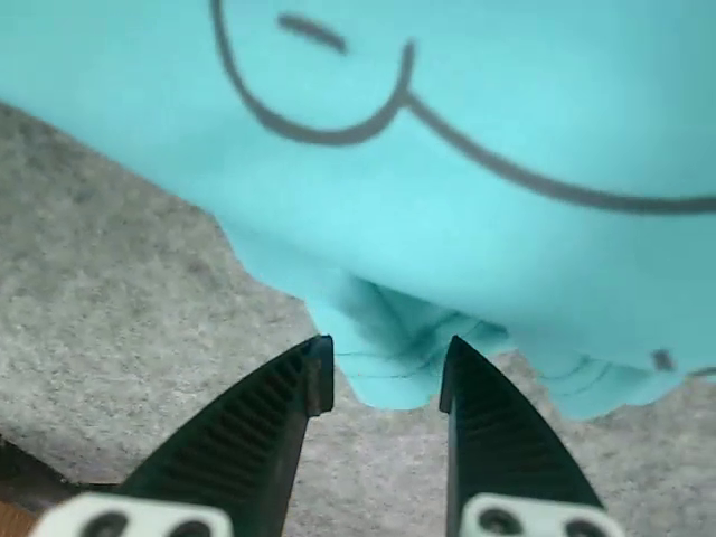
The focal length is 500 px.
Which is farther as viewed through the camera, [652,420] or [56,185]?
[652,420]

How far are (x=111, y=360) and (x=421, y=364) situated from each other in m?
0.103

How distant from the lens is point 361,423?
0.176 m

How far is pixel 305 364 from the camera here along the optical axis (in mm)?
120

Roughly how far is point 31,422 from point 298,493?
105mm

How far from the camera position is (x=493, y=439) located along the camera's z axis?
9.2 cm

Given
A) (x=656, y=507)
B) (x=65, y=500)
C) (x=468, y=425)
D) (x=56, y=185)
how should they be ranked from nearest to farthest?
(x=468, y=425)
(x=56, y=185)
(x=656, y=507)
(x=65, y=500)

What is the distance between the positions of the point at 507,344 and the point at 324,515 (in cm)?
11.6

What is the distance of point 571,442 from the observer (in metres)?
0.174

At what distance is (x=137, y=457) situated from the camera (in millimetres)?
198

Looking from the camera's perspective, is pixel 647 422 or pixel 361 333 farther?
pixel 647 422

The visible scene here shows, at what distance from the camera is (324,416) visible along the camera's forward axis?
0.577ft

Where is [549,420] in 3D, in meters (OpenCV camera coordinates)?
(0.061, 0.051, 0.169)

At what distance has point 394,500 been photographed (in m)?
0.201

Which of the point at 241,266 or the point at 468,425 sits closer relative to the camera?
the point at 468,425

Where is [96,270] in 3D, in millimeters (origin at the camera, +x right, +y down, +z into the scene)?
(-79, 0, 147)

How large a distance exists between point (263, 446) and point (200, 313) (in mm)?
71

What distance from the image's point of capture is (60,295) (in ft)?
0.505

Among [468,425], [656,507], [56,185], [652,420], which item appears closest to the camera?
[468,425]

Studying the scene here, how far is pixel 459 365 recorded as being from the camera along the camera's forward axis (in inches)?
4.53

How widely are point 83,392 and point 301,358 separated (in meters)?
0.104

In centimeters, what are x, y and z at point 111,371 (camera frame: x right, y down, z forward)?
(-8.7, 3.5, 17.2)

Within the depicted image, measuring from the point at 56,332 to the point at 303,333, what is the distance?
8.1 centimetres
